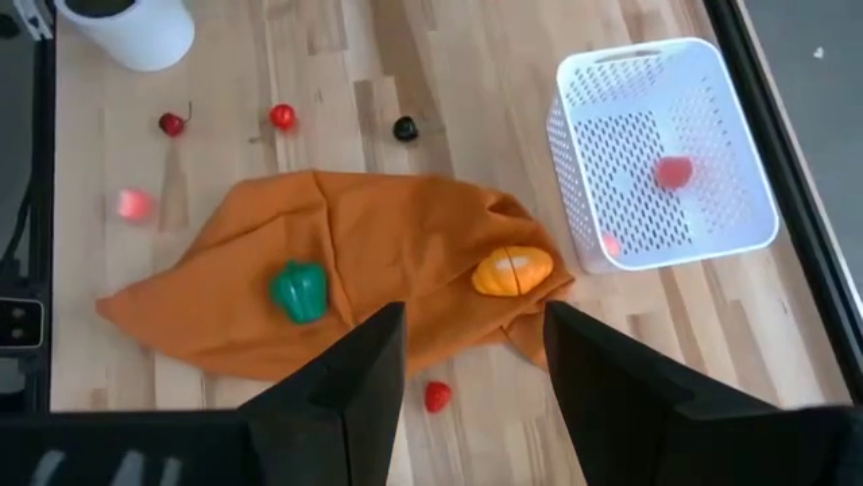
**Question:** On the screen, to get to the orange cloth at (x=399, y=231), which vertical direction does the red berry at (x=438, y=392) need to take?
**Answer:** up

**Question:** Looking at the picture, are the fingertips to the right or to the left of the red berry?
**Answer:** right

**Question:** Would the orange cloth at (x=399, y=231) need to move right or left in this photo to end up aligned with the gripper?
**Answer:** right

